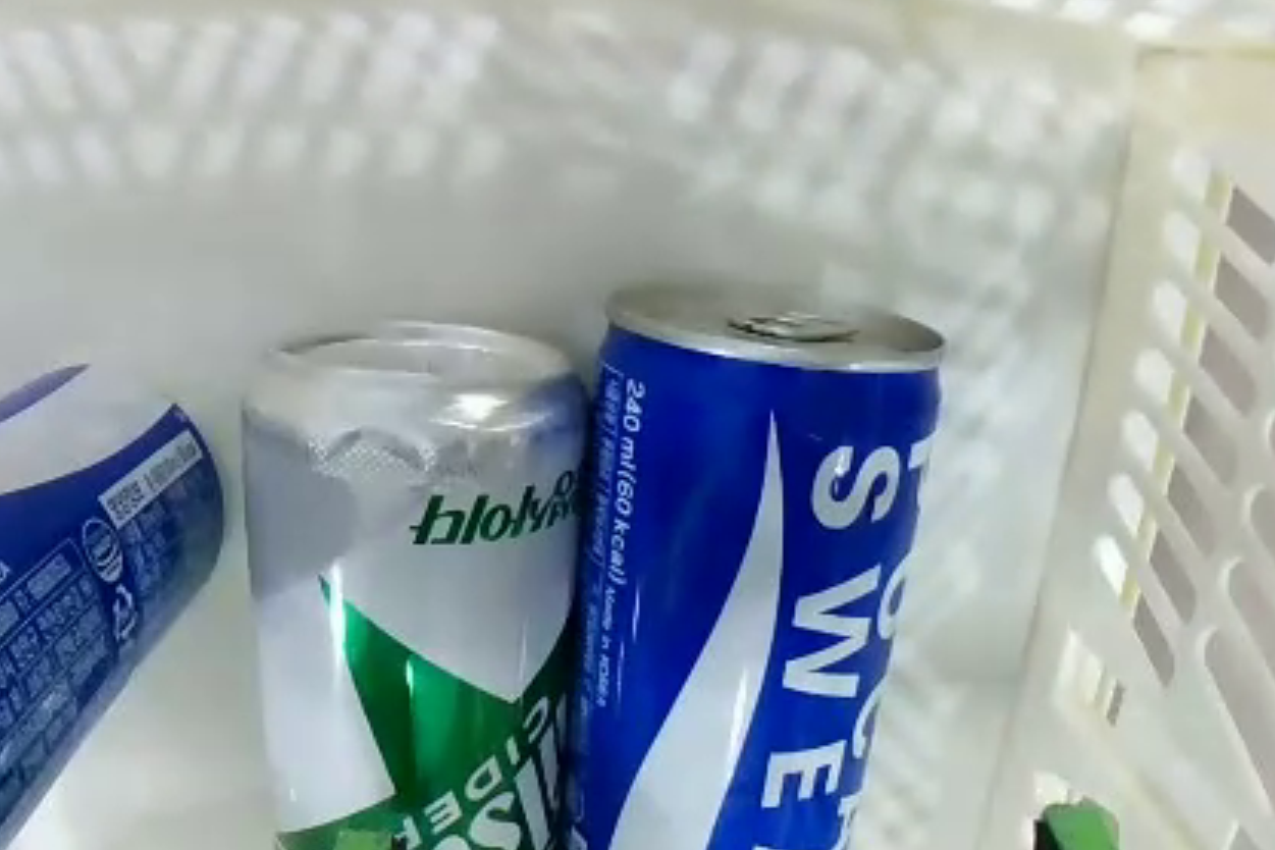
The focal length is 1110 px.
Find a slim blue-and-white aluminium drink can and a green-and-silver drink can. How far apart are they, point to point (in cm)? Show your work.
Slim blue-and-white aluminium drink can: pixel (744, 677), depth ≈ 15.5 cm
Green-and-silver drink can: pixel (423, 689), depth ≈ 15.4 cm
Difference in the image plane ≈ 4.6 cm
Depth difference = 15.5 − 15.4 = 0.1 cm
Distance = √(difference in the image plane² + depth difference²) = √(4.6² + 0.1²) = 4.6 cm
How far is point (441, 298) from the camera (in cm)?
18.1
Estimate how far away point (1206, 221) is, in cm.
16.5
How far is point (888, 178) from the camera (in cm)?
18.1
